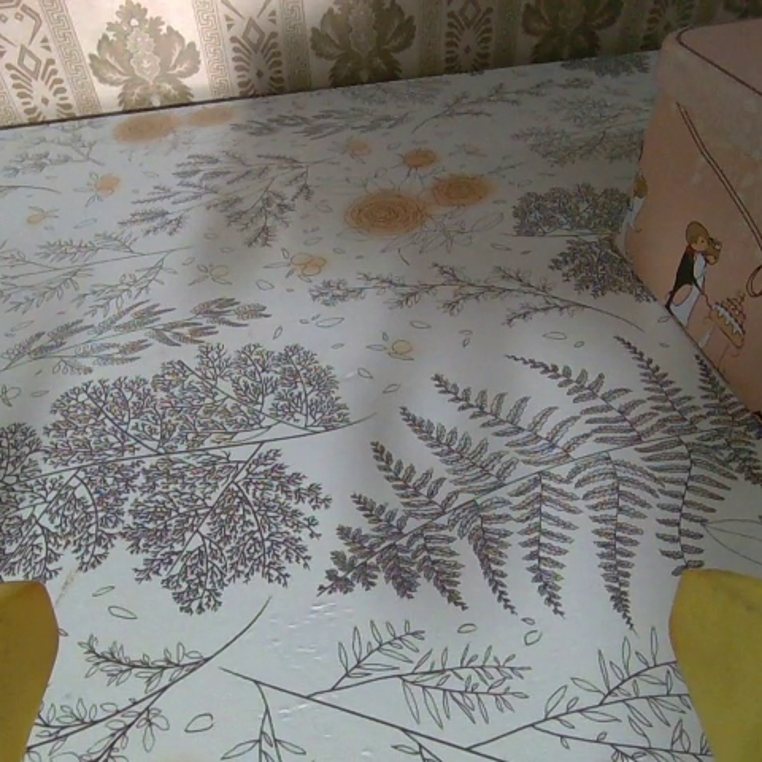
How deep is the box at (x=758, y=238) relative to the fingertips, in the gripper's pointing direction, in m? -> 0.121
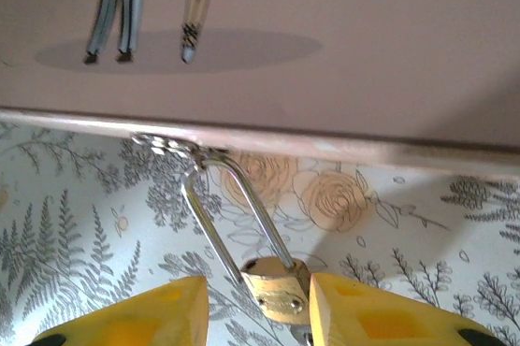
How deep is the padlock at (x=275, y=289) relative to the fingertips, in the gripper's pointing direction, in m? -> 0.036
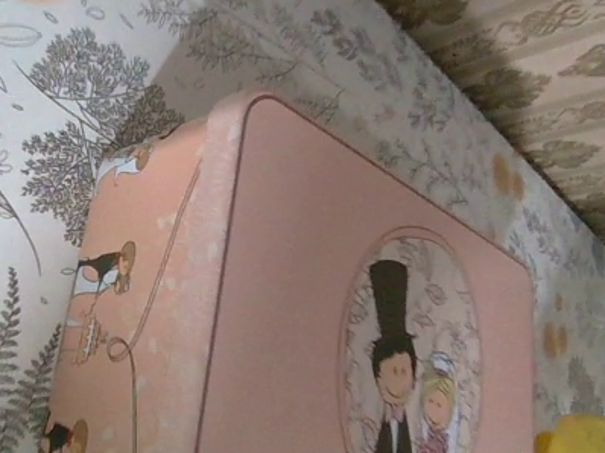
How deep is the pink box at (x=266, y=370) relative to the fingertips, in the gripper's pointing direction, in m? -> 0.074
